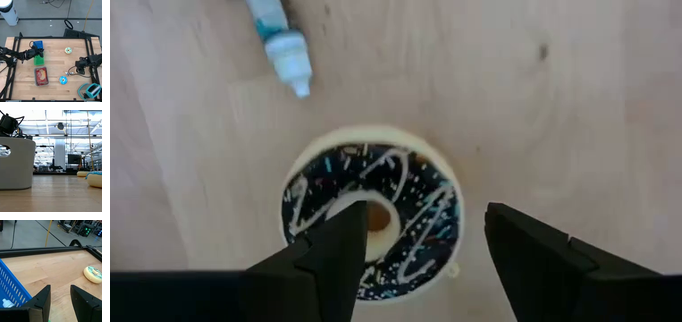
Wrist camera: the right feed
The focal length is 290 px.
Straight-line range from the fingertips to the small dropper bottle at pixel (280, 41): 10 cm.
